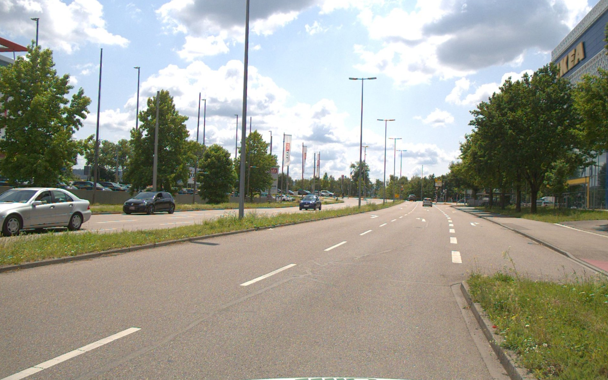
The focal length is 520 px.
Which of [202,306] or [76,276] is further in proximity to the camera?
[76,276]

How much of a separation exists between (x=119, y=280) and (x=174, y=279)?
2.82 feet

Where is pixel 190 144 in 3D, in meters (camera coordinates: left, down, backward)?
(11.08, -4.19, -50.33)

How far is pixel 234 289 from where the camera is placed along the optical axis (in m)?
8.13

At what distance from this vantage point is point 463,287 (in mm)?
9321

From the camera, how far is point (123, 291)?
7.50m

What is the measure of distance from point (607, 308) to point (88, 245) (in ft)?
31.1

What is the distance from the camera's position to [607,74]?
3452 centimetres

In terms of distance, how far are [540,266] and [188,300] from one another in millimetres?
9683

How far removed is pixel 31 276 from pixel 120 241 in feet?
11.8

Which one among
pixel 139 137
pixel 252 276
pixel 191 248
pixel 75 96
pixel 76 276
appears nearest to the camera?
pixel 76 276

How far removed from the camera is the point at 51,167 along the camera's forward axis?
35063 mm

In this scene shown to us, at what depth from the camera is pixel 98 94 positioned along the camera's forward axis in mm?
39055

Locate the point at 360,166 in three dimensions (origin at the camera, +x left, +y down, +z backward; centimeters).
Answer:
(-536, -211, -4901)

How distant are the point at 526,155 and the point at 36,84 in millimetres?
47493

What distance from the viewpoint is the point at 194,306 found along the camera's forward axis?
6822 millimetres

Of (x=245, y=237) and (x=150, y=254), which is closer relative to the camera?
(x=150, y=254)

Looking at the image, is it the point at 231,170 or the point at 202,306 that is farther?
the point at 231,170

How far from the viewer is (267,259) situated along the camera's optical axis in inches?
463

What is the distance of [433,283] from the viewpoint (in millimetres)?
9839

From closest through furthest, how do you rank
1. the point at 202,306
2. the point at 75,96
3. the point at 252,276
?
the point at 202,306 → the point at 252,276 → the point at 75,96

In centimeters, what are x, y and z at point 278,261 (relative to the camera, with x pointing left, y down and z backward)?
(57, 151, -1147)

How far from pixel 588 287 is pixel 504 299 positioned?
178 cm
